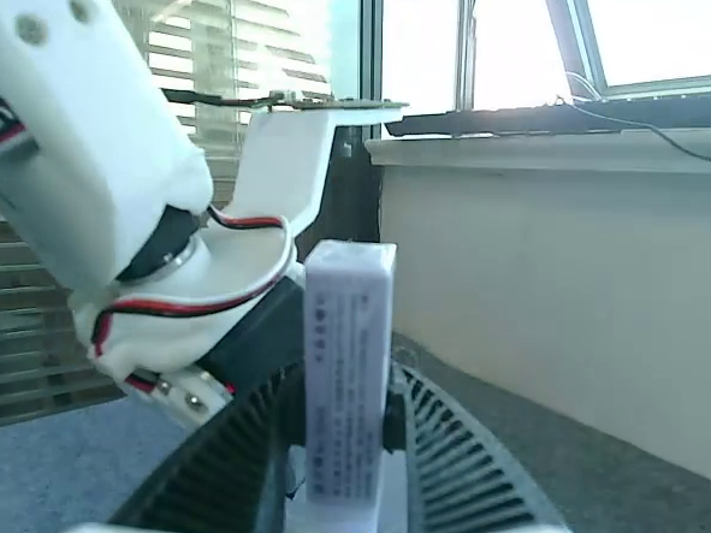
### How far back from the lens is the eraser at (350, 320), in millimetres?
104 millimeters

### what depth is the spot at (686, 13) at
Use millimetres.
740 millimeters

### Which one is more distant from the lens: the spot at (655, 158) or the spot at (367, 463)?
the spot at (655, 158)

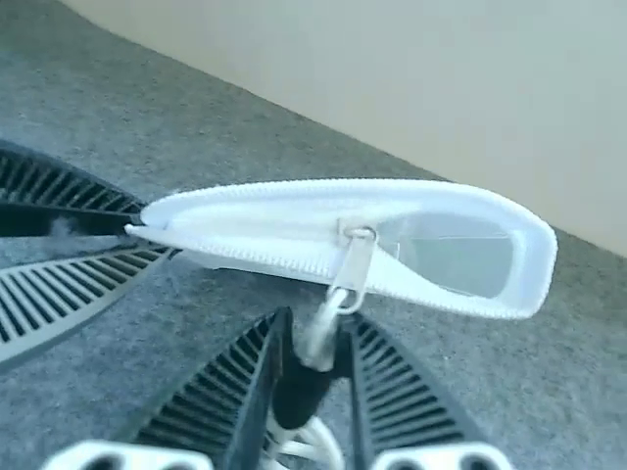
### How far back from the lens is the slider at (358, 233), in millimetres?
131 millimeters

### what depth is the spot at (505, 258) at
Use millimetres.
139 millimeters

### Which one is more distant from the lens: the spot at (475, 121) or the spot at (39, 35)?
the spot at (39, 35)

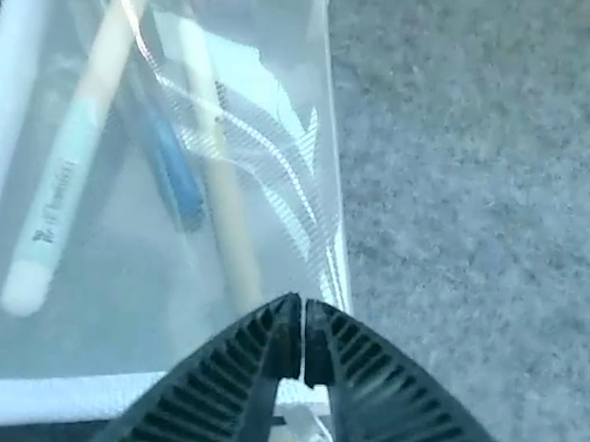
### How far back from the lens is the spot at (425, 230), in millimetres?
196 millimeters

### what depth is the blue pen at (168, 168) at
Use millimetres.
182 millimeters

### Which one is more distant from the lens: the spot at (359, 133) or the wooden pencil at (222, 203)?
the spot at (359, 133)

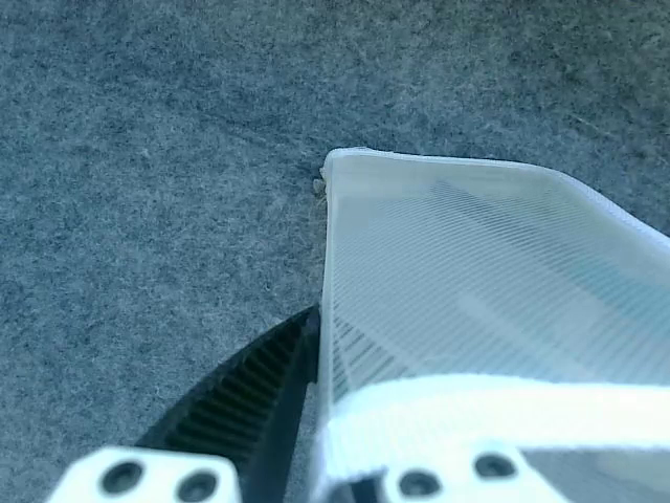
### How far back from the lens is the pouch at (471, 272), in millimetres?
223 millimeters

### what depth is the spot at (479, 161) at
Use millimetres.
241 millimeters

